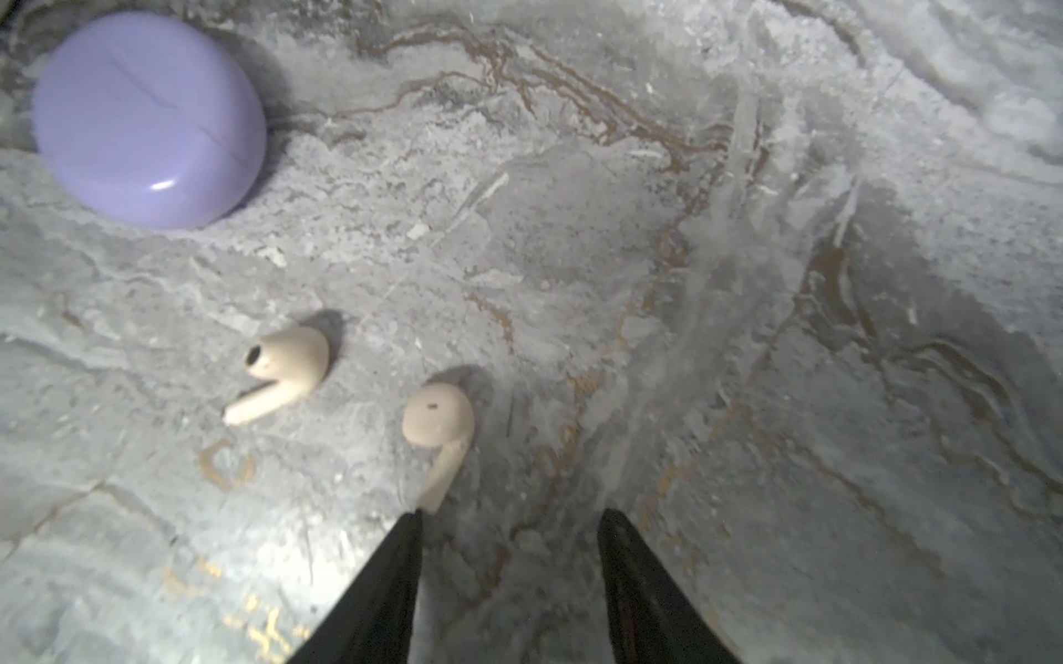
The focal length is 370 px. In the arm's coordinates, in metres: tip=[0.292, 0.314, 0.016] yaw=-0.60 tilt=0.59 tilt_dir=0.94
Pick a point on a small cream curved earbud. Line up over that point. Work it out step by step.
Small cream curved earbud: at (289, 356)
Going straight down, the gripper lands at: (507, 523)
Error right in the image ≈ -0.053 m
Error up in the image ≈ 0.042 m
Image right, in the arm's axes = (cos(yaw), sin(yaw)) = (cos(-0.60), sin(-0.60)) = (0.825, -0.565)
Image up, in the arm's axes = (-sin(yaw), cos(yaw)) = (0.565, 0.825)
Move = error right * image right + error up * image up = -0.053 * (0.825, -0.565) + 0.042 * (0.565, 0.825) = (-0.020, 0.065) m
Target = tip + move = (0.292, 0.314) + (-0.020, 0.065) = (0.272, 0.379) m
Length of the move = sqrt((-0.020)^2 + 0.065^2) = 0.068 m
Already lined up (within 0.02 m)? 0.068 >= 0.02, so no
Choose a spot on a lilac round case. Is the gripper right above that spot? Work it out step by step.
Lilac round case: at (149, 120)
Going straight down, the gripper lands at: (507, 523)
Error right in the image ≈ -0.085 m
Error up in the image ≈ 0.093 m
Image right, in the arm's axes = (cos(yaw), sin(yaw)) = (cos(-0.60), sin(-0.60)) = (0.825, -0.565)
Image up, in the arm's axes = (-sin(yaw), cos(yaw)) = (0.565, 0.825)
Move = error right * image right + error up * image up = -0.085 * (0.825, -0.565) + 0.093 * (0.565, 0.825) = (-0.018, 0.125) m
Target = tip + move = (0.292, 0.314) + (-0.018, 0.125) = (0.274, 0.439) m
Length of the move = sqrt((-0.018)^2 + 0.125^2) = 0.126 m
Lined up (within 0.02 m)? 0.126 >= 0.02, so no
